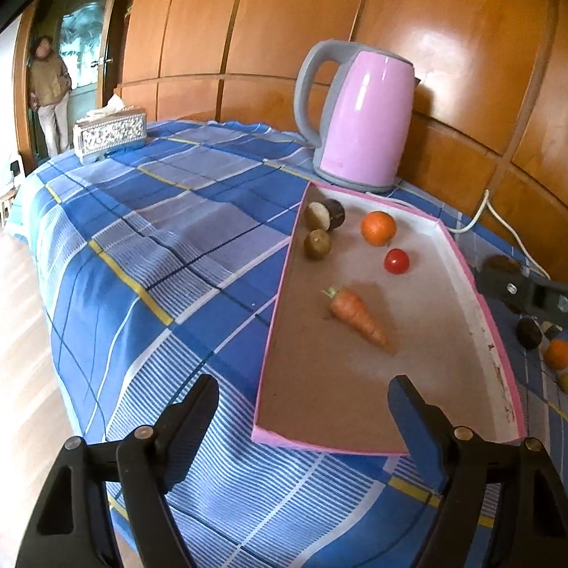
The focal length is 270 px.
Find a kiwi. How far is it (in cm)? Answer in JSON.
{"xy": [316, 244], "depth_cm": 23.8}
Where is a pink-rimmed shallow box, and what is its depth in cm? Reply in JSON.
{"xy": [450, 245], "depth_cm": 29.2}
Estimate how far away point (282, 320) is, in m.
0.197
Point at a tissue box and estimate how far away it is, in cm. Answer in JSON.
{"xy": [110, 133], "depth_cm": 37.4}
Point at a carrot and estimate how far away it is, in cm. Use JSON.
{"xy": [360, 316], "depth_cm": 19.4}
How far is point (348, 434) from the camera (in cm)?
14.8
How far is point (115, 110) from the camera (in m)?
0.359
